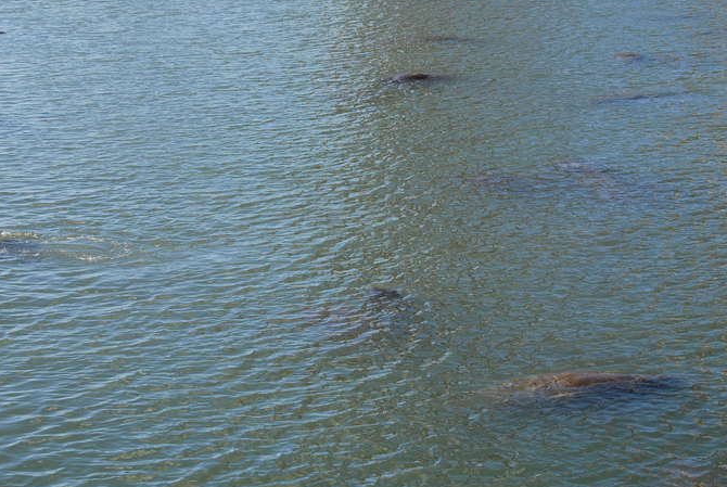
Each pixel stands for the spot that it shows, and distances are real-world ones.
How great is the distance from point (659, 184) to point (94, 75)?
16.8 metres

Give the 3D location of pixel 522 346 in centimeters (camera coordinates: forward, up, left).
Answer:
(1602, -157, -241)

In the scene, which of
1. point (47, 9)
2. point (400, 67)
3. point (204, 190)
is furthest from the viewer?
point (47, 9)

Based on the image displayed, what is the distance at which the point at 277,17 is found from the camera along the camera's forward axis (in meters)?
38.0

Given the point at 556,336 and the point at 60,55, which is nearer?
the point at 556,336

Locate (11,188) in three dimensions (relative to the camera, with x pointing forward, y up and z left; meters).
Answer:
(22.14, 1.18, 7.48)

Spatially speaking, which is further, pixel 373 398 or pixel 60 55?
pixel 60 55

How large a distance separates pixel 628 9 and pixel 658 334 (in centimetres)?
2445

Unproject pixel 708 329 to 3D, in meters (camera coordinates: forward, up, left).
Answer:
(16.46, -1.33, -5.35)

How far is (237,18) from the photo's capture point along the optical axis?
3776cm

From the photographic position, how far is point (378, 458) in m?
13.2

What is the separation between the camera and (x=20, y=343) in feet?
52.5

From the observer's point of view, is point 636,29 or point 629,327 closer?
point 629,327

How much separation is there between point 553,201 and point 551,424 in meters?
8.68

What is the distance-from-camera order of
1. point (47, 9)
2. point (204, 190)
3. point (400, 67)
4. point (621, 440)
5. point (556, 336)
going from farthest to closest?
1. point (47, 9)
2. point (400, 67)
3. point (204, 190)
4. point (556, 336)
5. point (621, 440)

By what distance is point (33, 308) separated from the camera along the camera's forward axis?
17.1 m

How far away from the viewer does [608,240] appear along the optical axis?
19.9 meters

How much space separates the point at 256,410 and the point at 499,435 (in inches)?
130

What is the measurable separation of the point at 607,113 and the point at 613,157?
132 inches

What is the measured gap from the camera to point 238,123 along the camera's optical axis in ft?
87.9

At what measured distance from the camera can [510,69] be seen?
31.2 metres

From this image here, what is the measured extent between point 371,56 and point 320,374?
1974 cm

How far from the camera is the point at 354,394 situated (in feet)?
48.1
